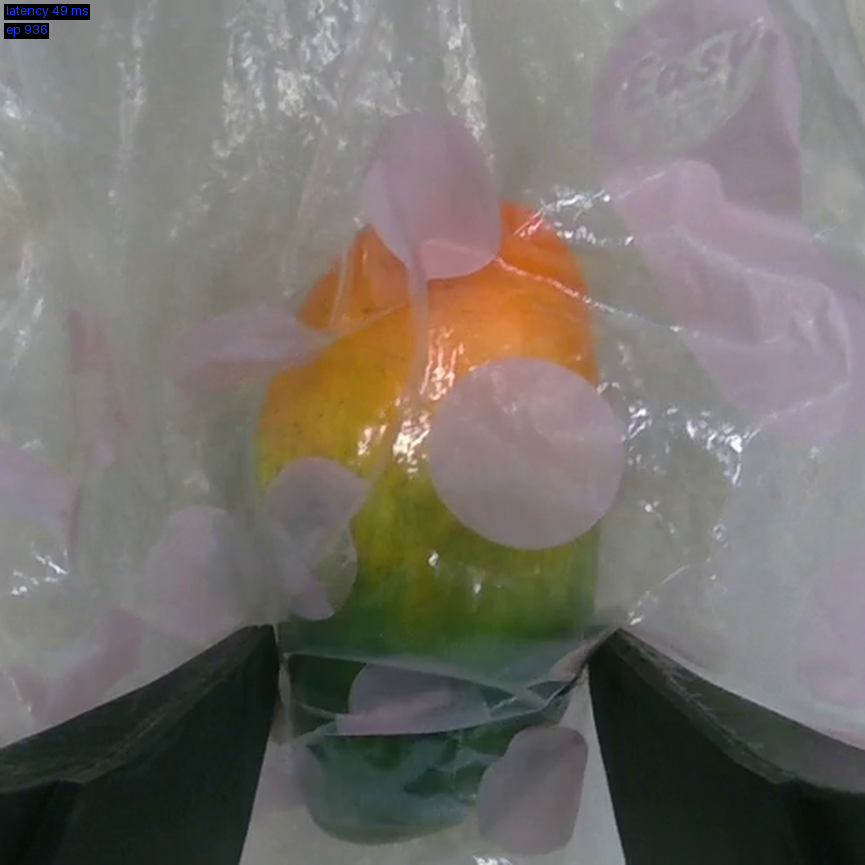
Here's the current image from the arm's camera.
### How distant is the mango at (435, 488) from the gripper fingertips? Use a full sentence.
The distance separating the mango at (435, 488) from the fingertips is 1.7 in.

